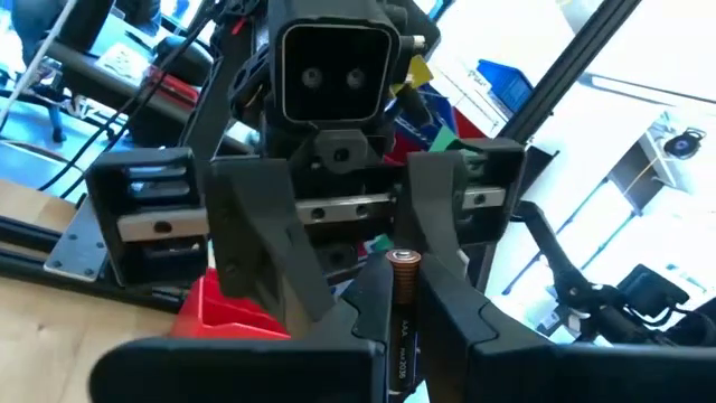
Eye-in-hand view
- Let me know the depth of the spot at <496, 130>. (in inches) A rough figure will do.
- About 111 inches.
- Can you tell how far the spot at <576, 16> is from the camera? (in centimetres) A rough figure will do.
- The camera is 284 centimetres from the spot at <576, 16>.
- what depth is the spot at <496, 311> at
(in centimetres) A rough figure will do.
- About 7 centimetres.
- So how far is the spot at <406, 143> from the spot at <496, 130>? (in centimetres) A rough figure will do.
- Just about 101 centimetres.
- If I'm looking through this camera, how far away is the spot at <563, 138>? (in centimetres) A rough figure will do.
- 268 centimetres from the camera.
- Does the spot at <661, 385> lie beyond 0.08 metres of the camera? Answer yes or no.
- No.
